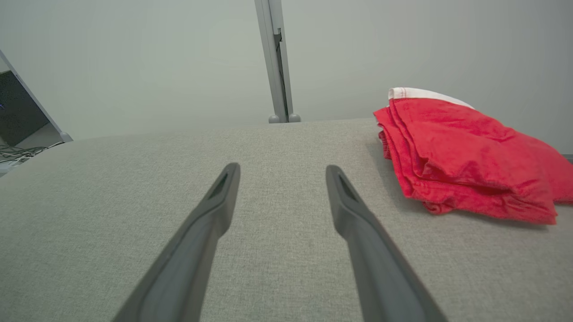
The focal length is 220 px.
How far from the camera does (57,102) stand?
2.773ft

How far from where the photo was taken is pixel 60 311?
202mm

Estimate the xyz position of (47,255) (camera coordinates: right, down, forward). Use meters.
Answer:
(-0.294, 0.121, 0.252)

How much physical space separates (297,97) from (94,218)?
22.83 inches

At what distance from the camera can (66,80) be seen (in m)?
0.776

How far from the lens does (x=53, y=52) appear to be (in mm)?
714

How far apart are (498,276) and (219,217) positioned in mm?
245

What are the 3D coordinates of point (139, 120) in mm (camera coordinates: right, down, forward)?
(-568, -147, 843)

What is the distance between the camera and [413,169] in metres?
0.230

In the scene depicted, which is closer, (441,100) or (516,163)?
(516,163)

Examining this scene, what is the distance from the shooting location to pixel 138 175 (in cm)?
35.4

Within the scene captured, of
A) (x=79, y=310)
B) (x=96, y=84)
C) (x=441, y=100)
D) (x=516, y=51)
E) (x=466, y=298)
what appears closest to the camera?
(x=466, y=298)

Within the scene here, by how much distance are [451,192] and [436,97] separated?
0.481ft

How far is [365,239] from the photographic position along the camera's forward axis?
0.231 ft

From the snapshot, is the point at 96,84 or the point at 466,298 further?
the point at 96,84

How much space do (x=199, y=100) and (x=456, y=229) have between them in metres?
0.764

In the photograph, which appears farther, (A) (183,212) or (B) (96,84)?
(B) (96,84)

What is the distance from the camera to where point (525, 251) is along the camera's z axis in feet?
0.626

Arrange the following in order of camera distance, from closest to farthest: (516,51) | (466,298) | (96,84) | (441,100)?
(466,298), (441,100), (516,51), (96,84)

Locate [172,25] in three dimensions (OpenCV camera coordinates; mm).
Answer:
(-326, -381, 616)

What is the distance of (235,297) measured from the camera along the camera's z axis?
193 millimetres

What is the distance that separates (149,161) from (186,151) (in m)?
0.066

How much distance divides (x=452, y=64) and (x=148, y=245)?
77.8 centimetres
